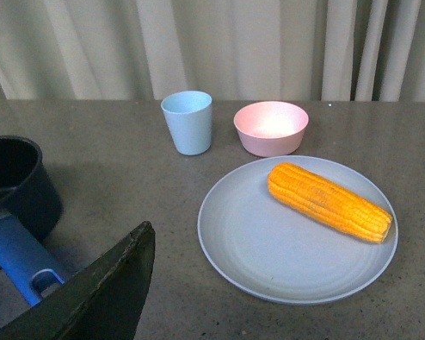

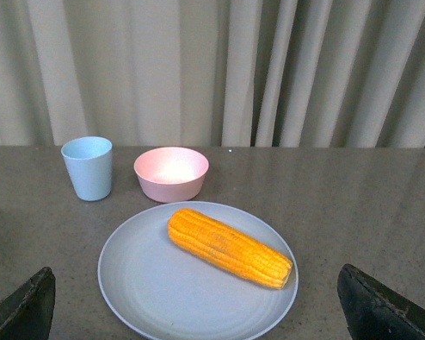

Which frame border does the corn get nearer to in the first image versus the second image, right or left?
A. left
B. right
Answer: B
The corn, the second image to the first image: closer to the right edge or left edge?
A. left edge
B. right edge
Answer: B
